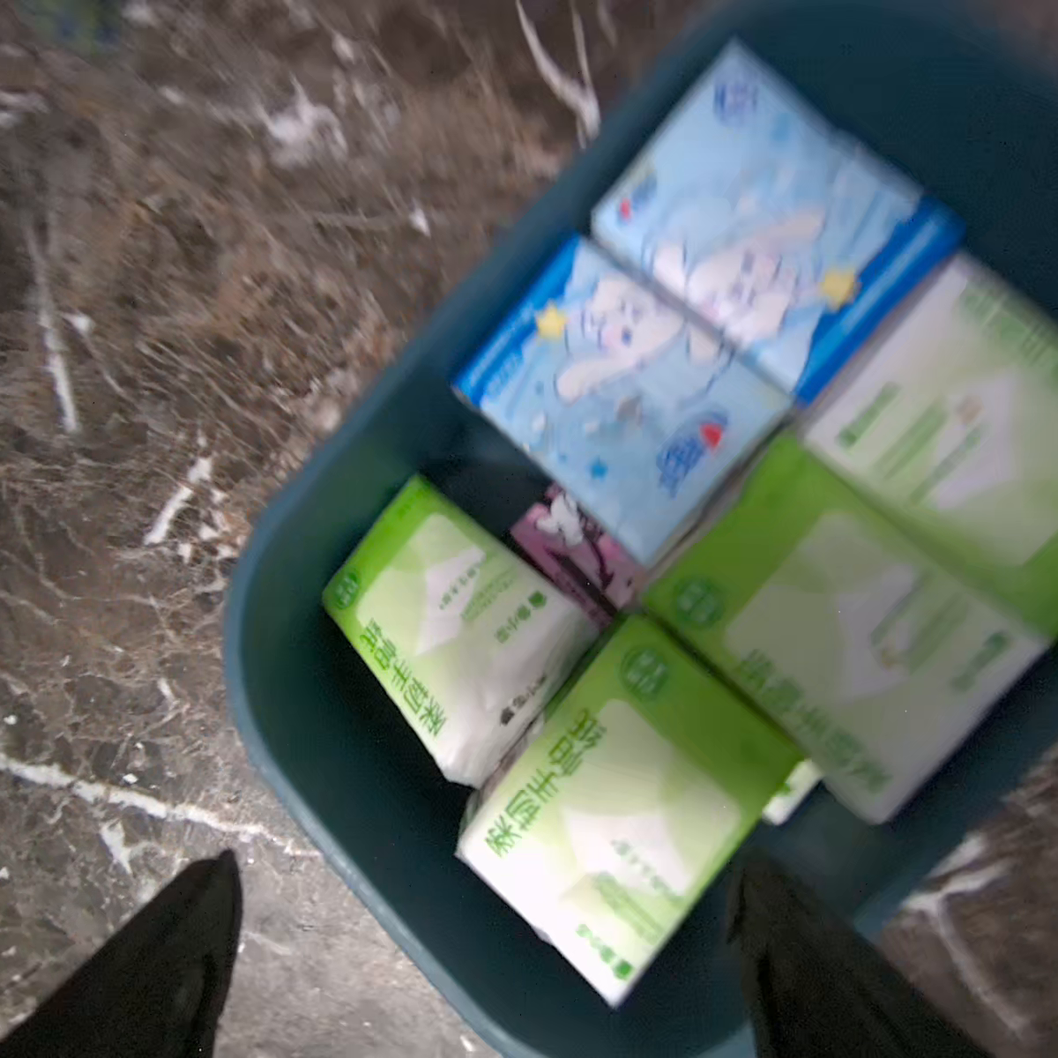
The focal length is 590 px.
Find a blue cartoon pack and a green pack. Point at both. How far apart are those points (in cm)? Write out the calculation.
Blue cartoon pack: pixel (754, 207), depth ~ 15.0 cm
Green pack: pixel (472, 641), depth ~ 15.6 cm
Gap in the image plane ~ 12.5 cm
Depth gap = 15.6 - 15.0 = 0.6 cm
Total distance = sqrt(gap in the image plane**2 + depth gap**2) = sqrt(12.5**2 + 0.6**2) = 12.5 cm
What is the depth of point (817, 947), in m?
0.073
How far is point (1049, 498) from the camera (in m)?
0.135
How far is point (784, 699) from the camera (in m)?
0.137
